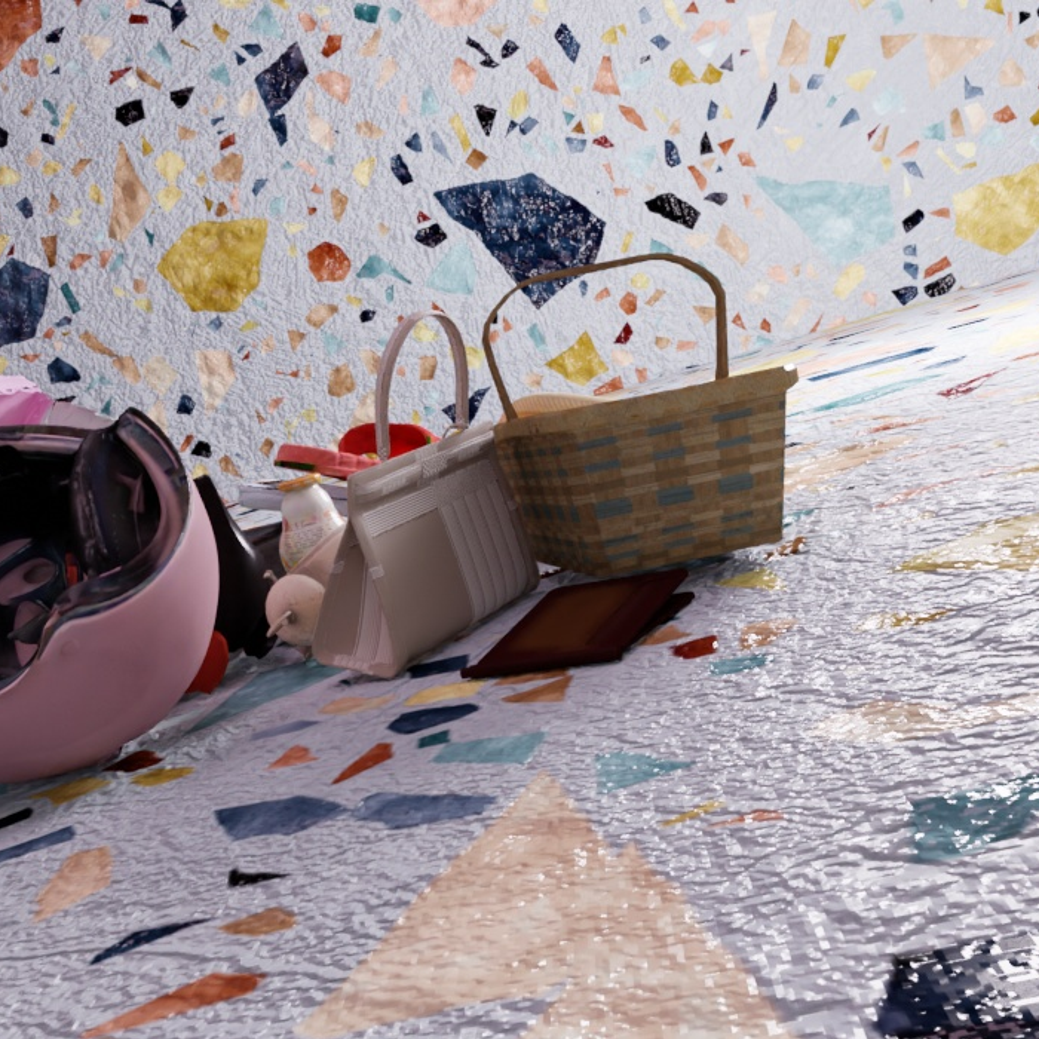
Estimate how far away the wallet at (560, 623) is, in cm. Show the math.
Endpoints: (462, 673), (686, 571)
Real span ≈ 13.3 cm
Span in pixels = √((686 - 462)² + (673 - 571)²) = 246 px
Focal length ≈ 1360 px
Depth = focal length × real span / span in pixels = 1360 × 13.3 / 246 = 73.5 cm
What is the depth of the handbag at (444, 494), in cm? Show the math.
Endpoints: (447, 315), (368, 675)
Real span ≈ 22.5 cm
Span in pixels = √((447 - 368)² + (675 - 315)²) = 369 px
Depth = focal length × real span / span in pixels = 1360 × 22.5 / 369 = 82.9 cm
